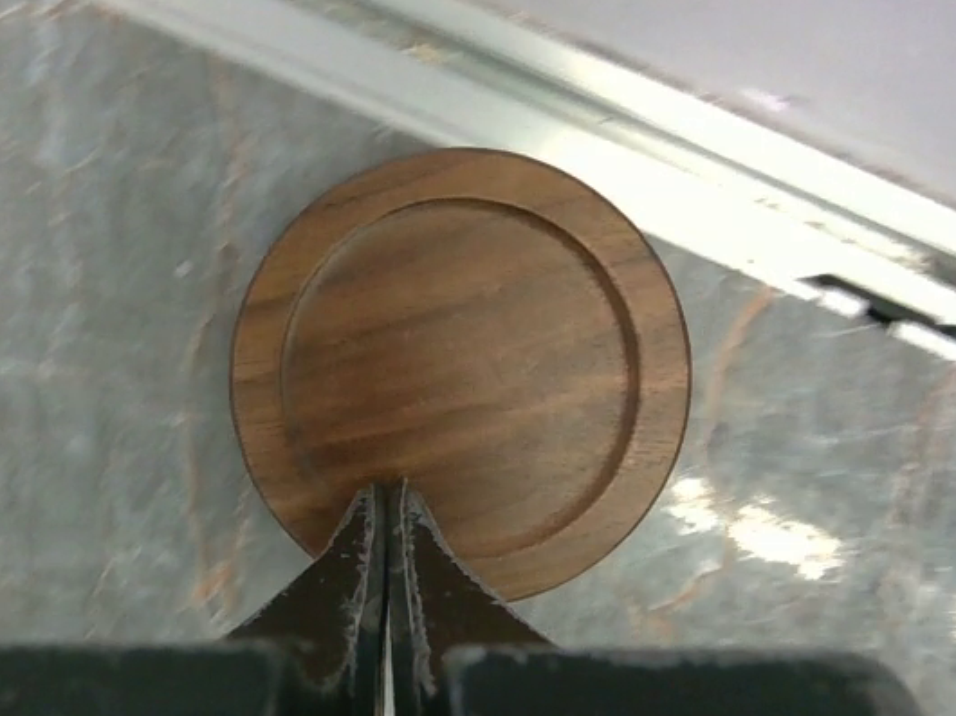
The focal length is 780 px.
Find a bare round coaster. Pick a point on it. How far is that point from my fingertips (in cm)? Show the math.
Where the fingertips would meet: pixel (388, 505), depth ≈ 15.0 cm
Bare round coaster: pixel (460, 332), depth ≈ 14.5 cm
Forward = object depth - fingertip depth = 14.5 - 15.0 = -0.5 cm
Right of the fingertips ≈ 1.3 cm
Down from the fingertips ≈ -3.2 cm
Distance = sqrt(forward^2 + right^2 + down^2) = sqrt((-0.5)^2 + 1.3^2 + (-3.2)^2) = 3.5 cm
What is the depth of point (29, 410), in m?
0.156
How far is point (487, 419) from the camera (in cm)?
14.5
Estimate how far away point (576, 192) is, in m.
0.139
